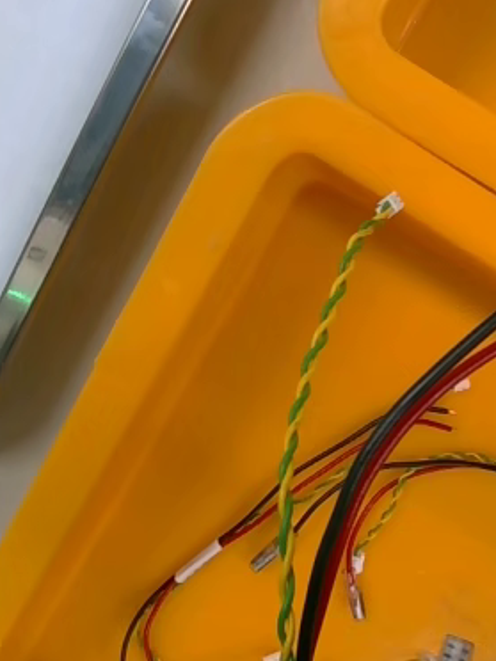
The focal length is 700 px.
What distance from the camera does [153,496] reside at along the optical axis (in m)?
0.27

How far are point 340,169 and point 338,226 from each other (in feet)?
0.22

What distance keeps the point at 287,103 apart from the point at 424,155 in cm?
3.6

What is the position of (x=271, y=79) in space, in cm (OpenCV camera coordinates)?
(0.8, -8.4, 23.9)

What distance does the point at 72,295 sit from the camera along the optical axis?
26.4 centimetres

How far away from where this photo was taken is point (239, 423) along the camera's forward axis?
260 millimetres

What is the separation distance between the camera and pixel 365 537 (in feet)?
0.85

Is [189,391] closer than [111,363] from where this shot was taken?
No

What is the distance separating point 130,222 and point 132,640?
167mm

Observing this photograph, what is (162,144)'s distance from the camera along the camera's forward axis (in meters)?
0.25

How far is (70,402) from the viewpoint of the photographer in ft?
0.89

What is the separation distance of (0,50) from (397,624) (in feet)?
0.83

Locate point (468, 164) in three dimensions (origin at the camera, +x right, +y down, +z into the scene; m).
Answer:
(0.054, -0.041, 0.171)

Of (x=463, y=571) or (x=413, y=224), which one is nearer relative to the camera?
(x=413, y=224)

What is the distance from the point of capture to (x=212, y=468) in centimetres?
26.4

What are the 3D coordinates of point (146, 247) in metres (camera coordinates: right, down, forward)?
(-0.036, -0.029, 0.257)

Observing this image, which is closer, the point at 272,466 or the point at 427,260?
the point at 427,260

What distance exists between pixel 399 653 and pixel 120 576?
114 mm

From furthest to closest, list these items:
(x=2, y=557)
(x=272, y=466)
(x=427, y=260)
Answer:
(x=272, y=466) > (x=427, y=260) > (x=2, y=557)

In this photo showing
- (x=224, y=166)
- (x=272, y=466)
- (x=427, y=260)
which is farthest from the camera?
(x=272, y=466)

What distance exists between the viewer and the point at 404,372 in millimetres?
247

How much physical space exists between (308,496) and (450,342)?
77mm

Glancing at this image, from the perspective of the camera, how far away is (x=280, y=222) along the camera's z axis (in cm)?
24.4
